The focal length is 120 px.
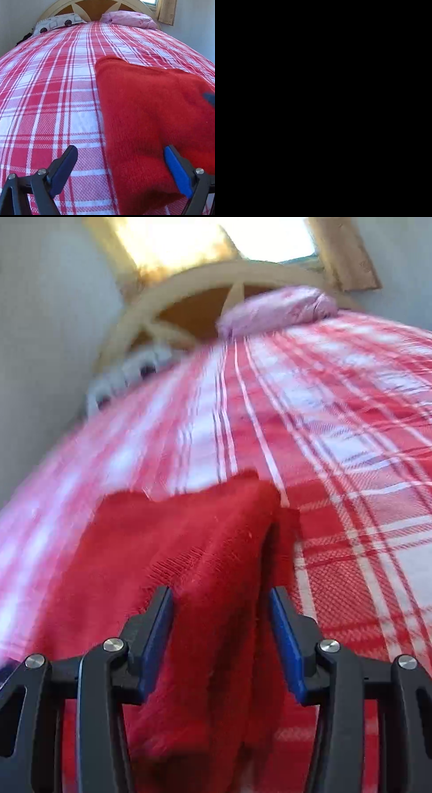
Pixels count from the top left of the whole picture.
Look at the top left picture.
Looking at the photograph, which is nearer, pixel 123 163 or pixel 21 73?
pixel 123 163

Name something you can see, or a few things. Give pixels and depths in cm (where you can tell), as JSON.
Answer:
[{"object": "red knitted garment", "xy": [162, 121], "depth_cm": 12.1}, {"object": "pink pillow", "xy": [129, 19], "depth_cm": 87.5}, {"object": "cream arched headboard", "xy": [94, 1]}, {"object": "patterned pillow", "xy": [58, 22], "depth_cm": 83.5}, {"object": "curtained window", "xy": [167, 1]}, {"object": "red-and-white plaid bedspread", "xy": [35, 102], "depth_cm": 19.6}]

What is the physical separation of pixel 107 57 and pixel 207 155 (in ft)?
0.761

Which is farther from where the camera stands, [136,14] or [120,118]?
[136,14]

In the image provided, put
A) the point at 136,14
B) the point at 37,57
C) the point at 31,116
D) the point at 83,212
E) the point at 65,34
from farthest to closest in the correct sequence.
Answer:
the point at 136,14, the point at 65,34, the point at 37,57, the point at 31,116, the point at 83,212

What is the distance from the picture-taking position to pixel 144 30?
823 millimetres

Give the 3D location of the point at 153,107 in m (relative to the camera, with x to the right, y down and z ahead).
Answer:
(0.053, -0.001, 0.132)

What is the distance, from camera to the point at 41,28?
800mm

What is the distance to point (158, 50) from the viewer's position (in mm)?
435

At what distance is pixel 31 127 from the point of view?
0.512 feet

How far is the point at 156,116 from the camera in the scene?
124 millimetres

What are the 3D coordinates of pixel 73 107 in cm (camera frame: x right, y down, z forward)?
(-5.5, 0.0, 18.9)

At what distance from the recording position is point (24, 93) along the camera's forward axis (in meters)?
0.215

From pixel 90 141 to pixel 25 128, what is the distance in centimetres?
10.9

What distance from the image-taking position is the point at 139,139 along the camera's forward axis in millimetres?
103

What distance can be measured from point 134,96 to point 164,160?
78 millimetres

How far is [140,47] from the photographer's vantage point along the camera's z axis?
0.434 meters

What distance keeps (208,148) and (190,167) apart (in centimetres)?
7.2
